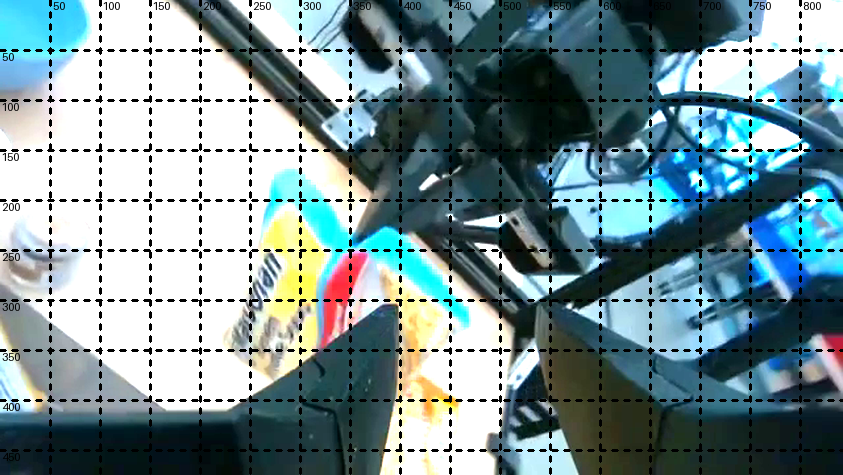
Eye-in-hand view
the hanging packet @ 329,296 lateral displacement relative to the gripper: 2 inches to the left.
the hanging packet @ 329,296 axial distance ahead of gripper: 3 inches.
